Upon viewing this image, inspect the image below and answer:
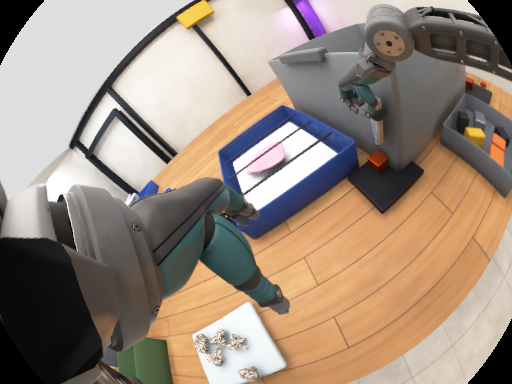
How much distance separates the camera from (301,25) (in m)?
1.554

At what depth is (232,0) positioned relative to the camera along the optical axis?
1.185 m

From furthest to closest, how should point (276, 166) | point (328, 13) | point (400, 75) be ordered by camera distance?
point (328, 13) → point (276, 166) → point (400, 75)

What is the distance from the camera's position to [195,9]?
1.082m

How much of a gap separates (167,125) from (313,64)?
219.7 cm

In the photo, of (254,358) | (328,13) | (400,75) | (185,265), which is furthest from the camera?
(328,13)

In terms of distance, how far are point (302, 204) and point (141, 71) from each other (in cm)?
245.0

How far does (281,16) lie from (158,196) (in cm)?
278.5

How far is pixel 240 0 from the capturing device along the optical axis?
1.204 meters

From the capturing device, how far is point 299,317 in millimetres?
366

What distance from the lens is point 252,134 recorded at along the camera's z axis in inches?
38.42

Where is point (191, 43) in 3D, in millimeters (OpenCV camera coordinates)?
(-803, -1849, 1470)

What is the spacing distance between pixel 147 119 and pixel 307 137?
7.287 ft

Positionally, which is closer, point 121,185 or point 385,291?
point 385,291

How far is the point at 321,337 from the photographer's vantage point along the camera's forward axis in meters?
0.300

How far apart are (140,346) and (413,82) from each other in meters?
1.232

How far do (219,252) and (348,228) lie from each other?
467mm

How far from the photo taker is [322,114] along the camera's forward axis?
682mm

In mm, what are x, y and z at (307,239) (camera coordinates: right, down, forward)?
(159, 147, 502)

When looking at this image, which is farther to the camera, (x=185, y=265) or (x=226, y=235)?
(x=226, y=235)

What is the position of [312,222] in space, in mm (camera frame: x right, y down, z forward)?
(181, 98, 527)

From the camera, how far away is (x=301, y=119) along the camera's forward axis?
786mm
